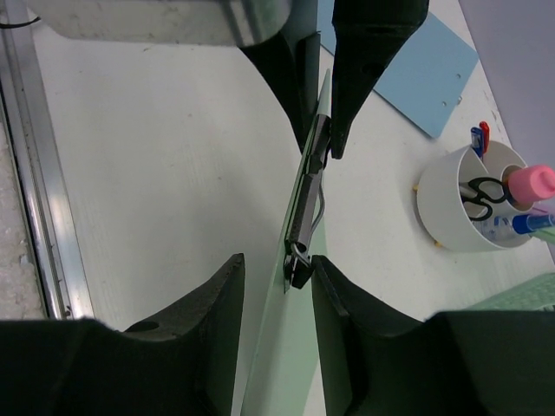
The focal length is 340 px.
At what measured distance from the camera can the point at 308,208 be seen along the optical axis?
14.6cm

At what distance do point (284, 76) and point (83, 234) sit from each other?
31.0cm

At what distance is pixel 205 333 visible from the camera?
7.5cm

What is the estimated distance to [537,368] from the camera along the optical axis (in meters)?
0.031

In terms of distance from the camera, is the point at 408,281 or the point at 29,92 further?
the point at 408,281

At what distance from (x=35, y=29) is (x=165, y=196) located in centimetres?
23.4

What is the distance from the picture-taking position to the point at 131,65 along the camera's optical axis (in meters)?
0.404

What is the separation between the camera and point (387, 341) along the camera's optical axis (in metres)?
0.046

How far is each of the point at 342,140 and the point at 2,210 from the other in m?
0.343

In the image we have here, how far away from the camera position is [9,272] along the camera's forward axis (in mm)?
320

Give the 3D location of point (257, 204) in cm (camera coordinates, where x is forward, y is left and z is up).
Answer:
(42.2, 2.9, 0.7)

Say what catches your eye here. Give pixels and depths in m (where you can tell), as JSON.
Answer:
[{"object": "clip", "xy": [308, 209], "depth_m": 0.146}, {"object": "clipboard", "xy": [285, 347]}]

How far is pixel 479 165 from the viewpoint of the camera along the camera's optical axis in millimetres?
441

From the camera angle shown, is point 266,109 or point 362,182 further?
point 362,182

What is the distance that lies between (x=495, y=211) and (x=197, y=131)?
37.6 cm

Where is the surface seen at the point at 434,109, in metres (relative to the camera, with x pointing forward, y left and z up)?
(0.550, -0.247, 0.164)

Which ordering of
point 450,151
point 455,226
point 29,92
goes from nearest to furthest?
point 29,92
point 455,226
point 450,151

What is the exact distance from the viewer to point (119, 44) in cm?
40.5
